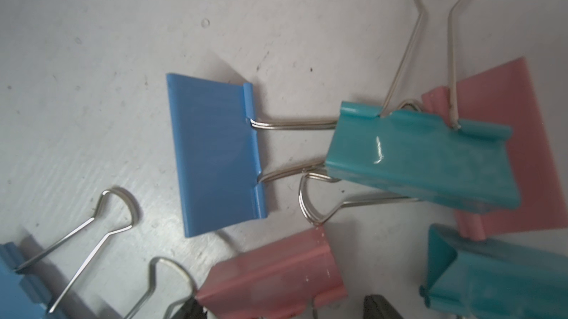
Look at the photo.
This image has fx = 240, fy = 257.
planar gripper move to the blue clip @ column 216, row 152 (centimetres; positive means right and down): [-2.2, -5.3]
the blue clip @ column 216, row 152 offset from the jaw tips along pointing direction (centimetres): 1.8
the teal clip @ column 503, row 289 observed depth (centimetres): 7.8
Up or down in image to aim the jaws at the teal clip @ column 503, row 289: up
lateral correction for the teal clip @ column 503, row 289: right
